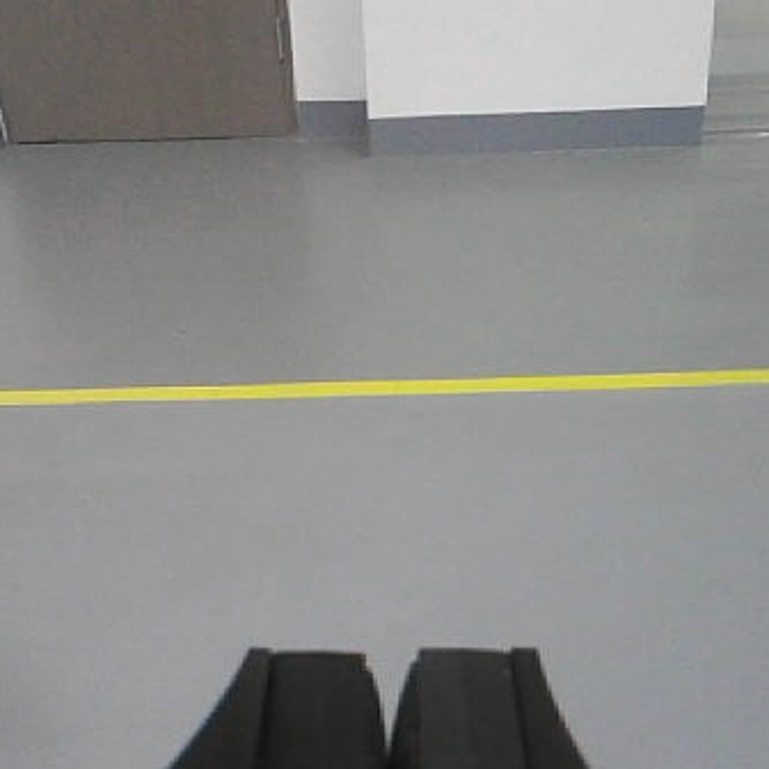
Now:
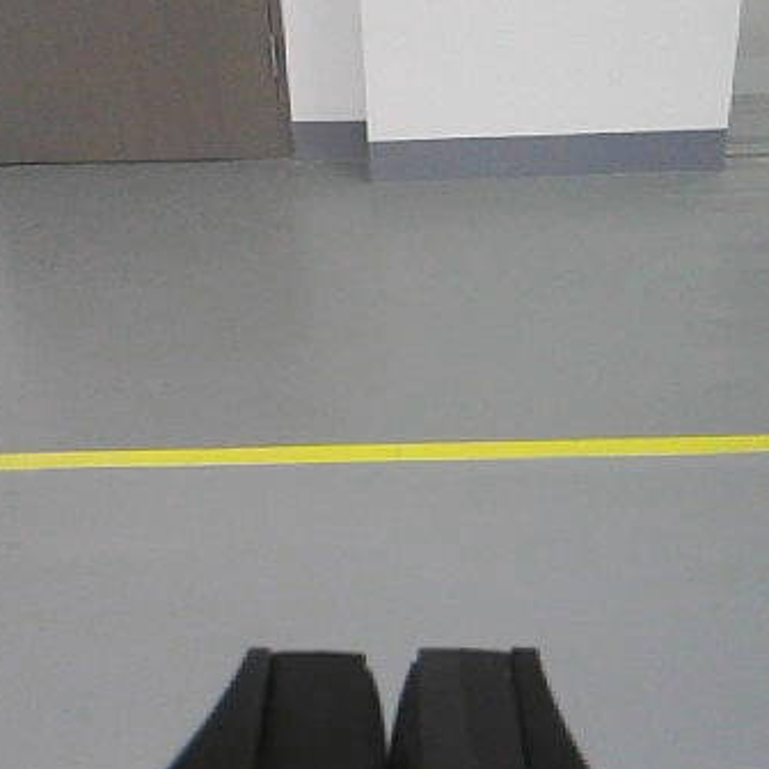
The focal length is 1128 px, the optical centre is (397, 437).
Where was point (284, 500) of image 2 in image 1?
[295, 426]
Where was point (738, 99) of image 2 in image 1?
[715, 79]
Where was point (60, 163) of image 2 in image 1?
[78, 142]
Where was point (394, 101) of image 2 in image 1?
[393, 83]
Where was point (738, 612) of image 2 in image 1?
[696, 512]
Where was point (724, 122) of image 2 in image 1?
[702, 100]
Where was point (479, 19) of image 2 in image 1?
[473, 3]
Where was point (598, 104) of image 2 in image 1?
[585, 83]
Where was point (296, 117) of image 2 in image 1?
[301, 97]
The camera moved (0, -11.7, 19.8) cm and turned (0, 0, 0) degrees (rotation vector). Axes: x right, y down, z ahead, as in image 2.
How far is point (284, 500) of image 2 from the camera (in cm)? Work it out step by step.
Match in image 1: (295, 426)
Lens distortion: small
With the camera's turn undone = (295, 426) rotated by (0, 0, 0) degrees = (295, 426)
Parallax in y = 426 - 500 = -74 px
Pixels from centre = 426 - 437 = -11 px
Depth = (focal length * move down - pixels from centre * move ahead) / parallax = (1128 * (-11.7) - (-11) * 19.8) / (-74) = (-13197.6 - (-217.8)) / (-74) = -12979.8 / (-74) = 175.4 cm
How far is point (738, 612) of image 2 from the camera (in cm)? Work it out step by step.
Match in image 1: (696, 512)
Lens distortion: small
With the camera's turn undone = (696, 512) rotated by (0, 0, 0) degrees = (696, 512)
Parallax in y = 512 - 612 = -100 px
Pixels from centre = 512 - 437 = 75 px
Depth = (focal length * move down - pixels from centre * move ahead) / parallax = (1128 * (-11.7) - 75 * 19.8) / (-100) = (-13197.6 - 1485) / (-100) = -14682.6 / (-100) = 146.8 cm
